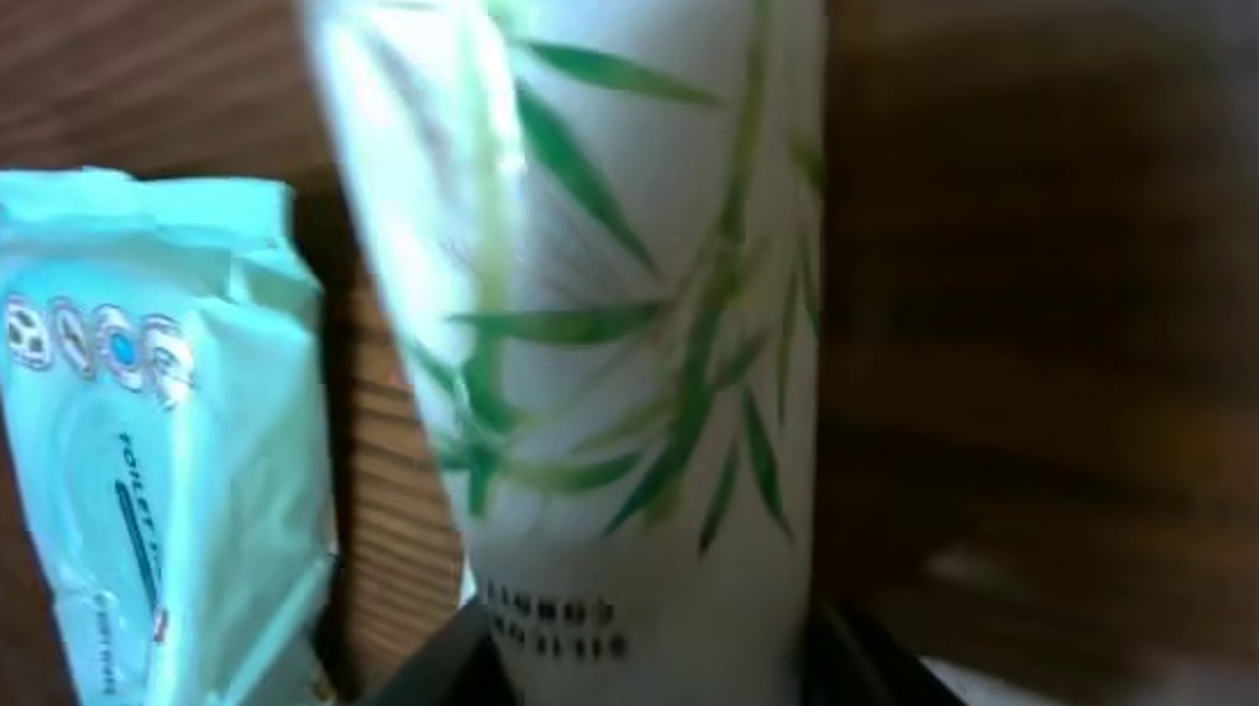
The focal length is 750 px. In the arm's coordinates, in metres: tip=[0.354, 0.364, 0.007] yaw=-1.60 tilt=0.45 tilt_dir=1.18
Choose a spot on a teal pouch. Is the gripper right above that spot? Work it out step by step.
Teal pouch: pixel (148, 279)
Going straight down, the gripper lands at: (663, 627)
Gap right in the picture: about -0.085 m
Gap up in the picture: about 0.040 m
Picture right, in the arm's axes = (cos(yaw), sin(yaw)) = (cos(-1.60), sin(-1.60)) = (-0.029, -1.000)
Picture up, in the arm's axes = (-sin(yaw), cos(yaw)) = (1.000, -0.029)
Move = gap right * picture right + gap up * picture up = -0.085 * (-0.029, -1.000) + 0.040 * (1.000, -0.029) = (0.042, 0.084) m
Target = tip + move = (0.354, 0.364) + (0.042, 0.084) = (0.396, 0.448) m
Length of the move = sqrt(0.042^2 + 0.084^2) = 0.094 m
Lined up (within 0.02 m)? 0.094 >= 0.02, so no
